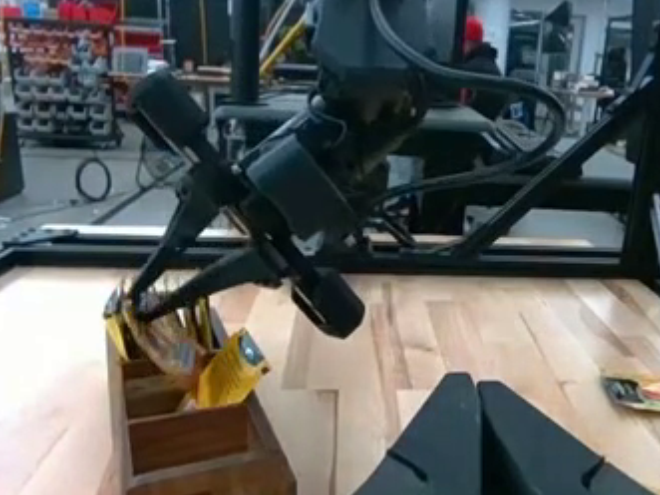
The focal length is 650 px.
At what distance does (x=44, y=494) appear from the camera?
43.0 cm

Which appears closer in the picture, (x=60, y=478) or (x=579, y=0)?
(x=60, y=478)

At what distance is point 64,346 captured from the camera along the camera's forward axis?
0.63 meters

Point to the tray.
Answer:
[190, 452]

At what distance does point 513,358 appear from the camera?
0.62m

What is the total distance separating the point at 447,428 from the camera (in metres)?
0.08

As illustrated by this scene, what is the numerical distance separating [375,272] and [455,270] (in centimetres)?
11.7

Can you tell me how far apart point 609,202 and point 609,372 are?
0.48 metres

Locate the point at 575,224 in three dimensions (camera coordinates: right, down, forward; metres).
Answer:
(0.414, -0.040, 1.049)

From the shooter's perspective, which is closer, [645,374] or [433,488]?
[433,488]

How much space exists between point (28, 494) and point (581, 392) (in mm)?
438

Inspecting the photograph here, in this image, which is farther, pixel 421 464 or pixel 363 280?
pixel 363 280

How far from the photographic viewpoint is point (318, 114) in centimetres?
38.9

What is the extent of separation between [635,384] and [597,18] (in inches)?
170.04

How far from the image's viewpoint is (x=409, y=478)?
0.231 ft

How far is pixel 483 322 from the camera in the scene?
2.322 ft

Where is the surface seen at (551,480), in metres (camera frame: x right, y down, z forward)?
(0.024, 0.026, 0.067)

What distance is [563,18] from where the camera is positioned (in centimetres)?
425.8
